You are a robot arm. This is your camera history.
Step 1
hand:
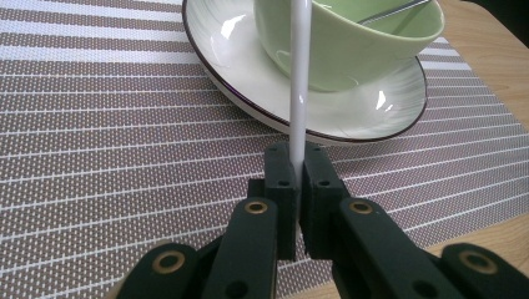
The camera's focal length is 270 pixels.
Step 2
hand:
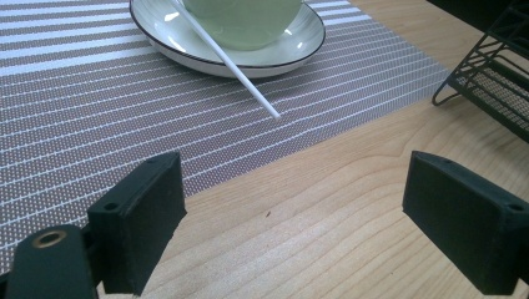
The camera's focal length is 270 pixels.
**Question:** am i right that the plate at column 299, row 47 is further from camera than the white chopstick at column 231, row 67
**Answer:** Yes.

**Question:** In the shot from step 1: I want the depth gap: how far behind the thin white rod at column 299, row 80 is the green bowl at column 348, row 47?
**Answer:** 5.4 centimetres.

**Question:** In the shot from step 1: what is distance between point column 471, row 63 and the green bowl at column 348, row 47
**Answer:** 26.9 centimetres.

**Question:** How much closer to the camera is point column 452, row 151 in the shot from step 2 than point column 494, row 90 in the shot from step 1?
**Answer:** 6.1 centimetres.

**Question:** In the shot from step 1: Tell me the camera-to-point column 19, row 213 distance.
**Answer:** 11.2 centimetres.

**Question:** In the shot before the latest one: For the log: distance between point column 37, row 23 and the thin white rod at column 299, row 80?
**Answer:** 18.2 centimetres.

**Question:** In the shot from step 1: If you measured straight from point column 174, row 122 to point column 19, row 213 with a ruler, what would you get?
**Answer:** 7.9 centimetres.

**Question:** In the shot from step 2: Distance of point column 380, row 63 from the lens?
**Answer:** 30.3 centimetres.

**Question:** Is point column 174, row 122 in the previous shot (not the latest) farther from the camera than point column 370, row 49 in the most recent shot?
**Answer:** No.

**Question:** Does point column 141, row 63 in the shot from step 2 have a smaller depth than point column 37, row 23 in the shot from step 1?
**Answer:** No.

